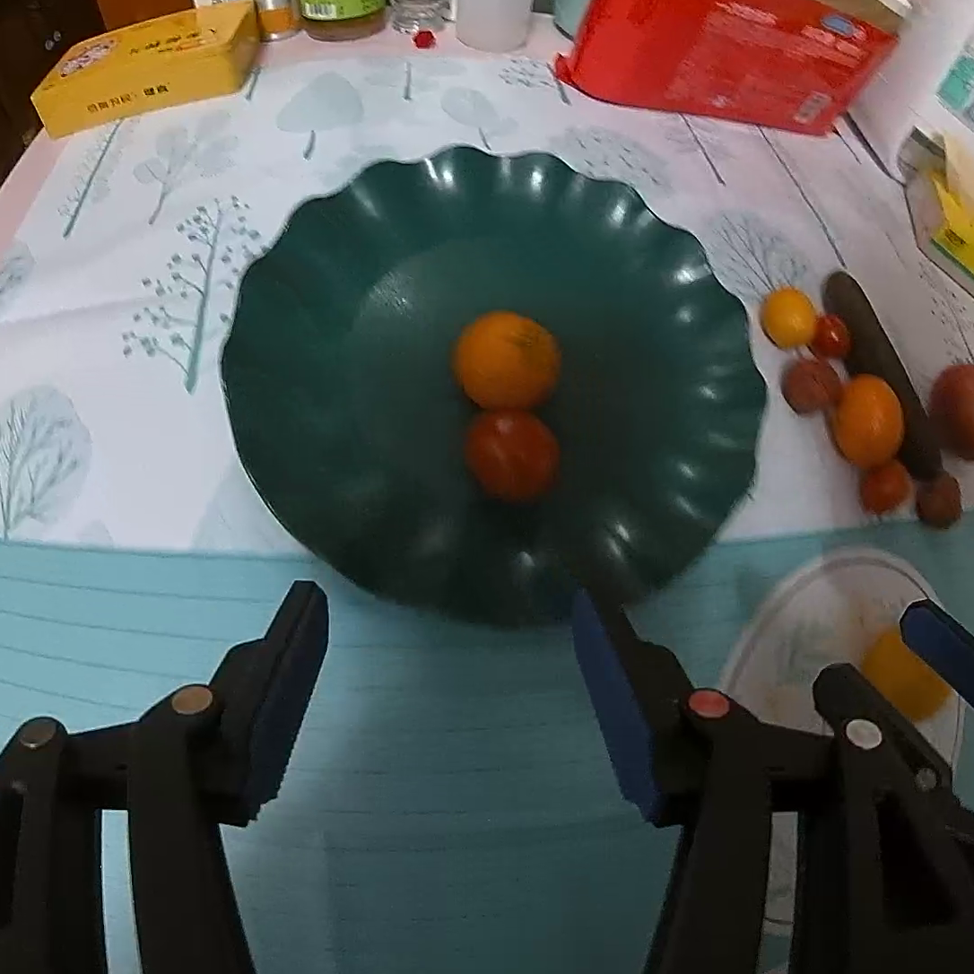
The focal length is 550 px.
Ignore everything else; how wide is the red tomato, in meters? approximately 0.036 meters
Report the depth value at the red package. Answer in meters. approximately 0.282 meters
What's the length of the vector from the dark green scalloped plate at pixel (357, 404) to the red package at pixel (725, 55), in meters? approximately 0.364 meters
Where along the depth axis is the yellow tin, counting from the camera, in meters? approximately 0.295 meters
